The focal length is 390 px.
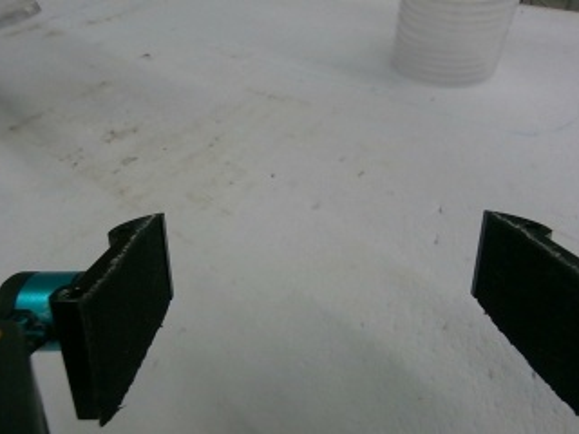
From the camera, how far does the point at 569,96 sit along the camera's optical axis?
240mm

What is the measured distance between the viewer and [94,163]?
0.21 metres

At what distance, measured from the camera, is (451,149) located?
0.681 ft

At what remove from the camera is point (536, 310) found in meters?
0.08

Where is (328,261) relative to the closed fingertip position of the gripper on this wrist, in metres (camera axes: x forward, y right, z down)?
(0.048, 0.010, 0.010)

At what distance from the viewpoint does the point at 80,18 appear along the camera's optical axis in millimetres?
391

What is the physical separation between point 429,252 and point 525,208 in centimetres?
5.3

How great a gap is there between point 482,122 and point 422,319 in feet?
0.45

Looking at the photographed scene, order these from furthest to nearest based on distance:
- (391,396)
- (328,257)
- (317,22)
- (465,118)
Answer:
(317,22) > (465,118) > (328,257) > (391,396)

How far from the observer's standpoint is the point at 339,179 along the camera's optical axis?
19.5 cm

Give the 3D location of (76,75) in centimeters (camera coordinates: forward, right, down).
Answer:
(29.8, -16.5, -11.0)

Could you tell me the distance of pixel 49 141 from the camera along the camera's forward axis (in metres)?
0.23

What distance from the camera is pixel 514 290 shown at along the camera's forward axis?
8.7 centimetres

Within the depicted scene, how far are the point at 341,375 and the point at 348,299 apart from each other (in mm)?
29

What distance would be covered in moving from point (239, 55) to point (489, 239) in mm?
261

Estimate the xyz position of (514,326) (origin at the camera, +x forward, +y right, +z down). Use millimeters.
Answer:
(87, 50, 24)

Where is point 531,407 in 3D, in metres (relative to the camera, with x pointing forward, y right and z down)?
(0.119, 0.073, 0.058)

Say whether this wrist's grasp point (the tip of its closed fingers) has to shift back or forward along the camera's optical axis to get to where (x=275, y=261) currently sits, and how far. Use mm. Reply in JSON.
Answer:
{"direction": "forward", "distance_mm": 49}

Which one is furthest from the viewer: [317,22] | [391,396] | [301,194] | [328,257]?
[317,22]

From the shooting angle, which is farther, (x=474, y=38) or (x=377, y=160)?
(x=474, y=38)

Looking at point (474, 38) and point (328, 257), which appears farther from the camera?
point (474, 38)

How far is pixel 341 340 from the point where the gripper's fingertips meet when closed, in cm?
4.4

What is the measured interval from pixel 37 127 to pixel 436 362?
0.858 feet

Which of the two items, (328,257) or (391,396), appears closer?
(391,396)

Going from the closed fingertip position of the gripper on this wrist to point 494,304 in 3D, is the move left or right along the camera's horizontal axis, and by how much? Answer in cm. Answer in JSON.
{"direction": "right", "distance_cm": 4.3}

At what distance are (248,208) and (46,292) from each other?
11.8 cm

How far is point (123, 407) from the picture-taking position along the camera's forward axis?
0.12m
